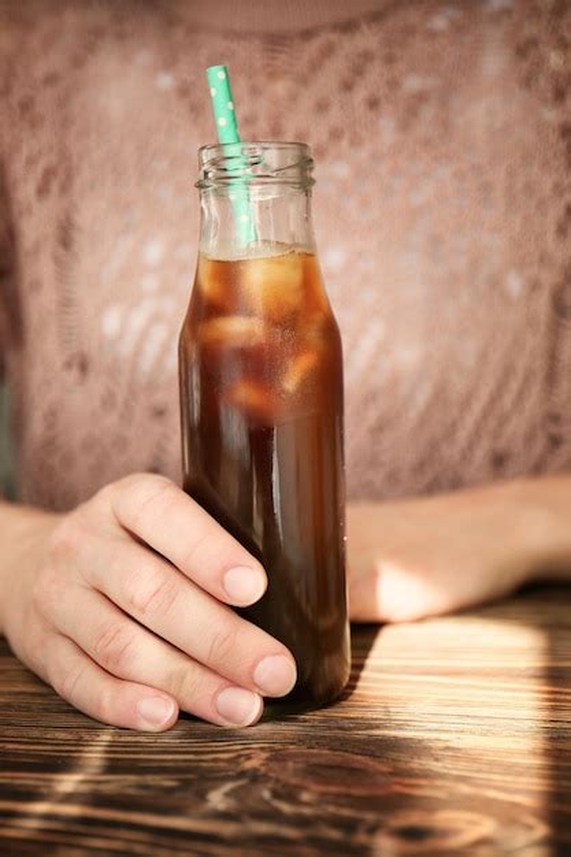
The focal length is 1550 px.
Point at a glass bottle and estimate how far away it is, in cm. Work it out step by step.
Pixel: (270, 401)
Endpoints: (237, 147), (307, 705)
Size in pixels = sqrt((307 - 237)**2 + (705 - 147)**2) = 562 px
Physical size ~ 20.5 cm
Distance from the camera = focal length * physical size / size in pixels = 1550 * 20.5 / 562 = 56.5 cm
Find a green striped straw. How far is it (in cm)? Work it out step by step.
Pixel: (230, 137)
Endpoints: (215, 66), (248, 242)
Size in pixels = sqrt((248 - 215)**2 + (242 - 66)**2) = 179 px
Physical size ~ 6.6 cm
Distance from the camera = focal length * physical size / size in pixels = 1550 * 6.6 / 179 = 57.2 cm
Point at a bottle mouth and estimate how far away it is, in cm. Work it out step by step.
Pixel: (255, 164)
Endpoints: (199, 164), (312, 163)
Size in pixels = sqrt((312 - 199)**2 + (164 - 163)**2) = 113 px
Physical size ~ 4.1 cm
Distance from the camera = focal length * physical size / size in pixels = 1550 * 4.1 / 113 = 56.2 cm
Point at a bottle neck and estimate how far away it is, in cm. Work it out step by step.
Pixel: (255, 219)
Endpoints: (201, 223), (310, 214)
Size in pixels = sqrt((310 - 201)**2 + (223 - 214)**2) = 109 px
Physical size ~ 4.0 cm
Distance from the camera = focal length * physical size / size in pixels = 1550 * 4.0 / 109 = 56.9 cm
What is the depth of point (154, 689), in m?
0.57
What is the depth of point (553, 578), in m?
0.76
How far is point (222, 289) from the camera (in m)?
0.56
